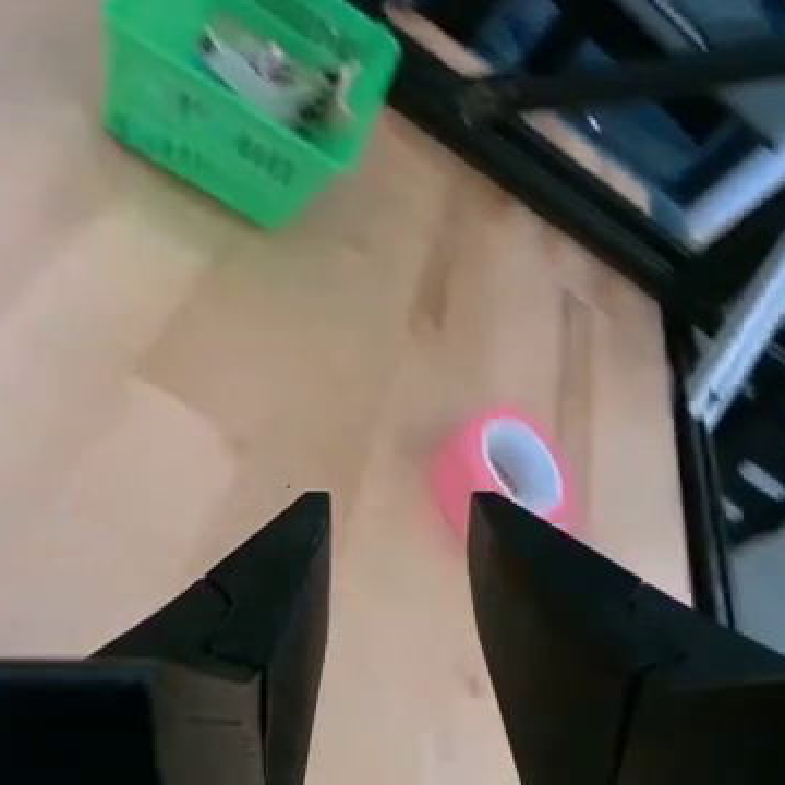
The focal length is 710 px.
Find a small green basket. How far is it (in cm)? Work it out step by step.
Pixel: (177, 116)
Edge pixels: (105, 114), (376, 114)
Apparent size = 376 - 105 = 271 px
Real size ≈ 12.3 cm
Distance from the camera = focal length × real size / apparent size = 710 × 12.3 / 271 = 32.2 cm
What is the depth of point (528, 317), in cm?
42.3
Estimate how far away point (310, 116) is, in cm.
34.3
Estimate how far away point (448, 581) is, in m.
0.280
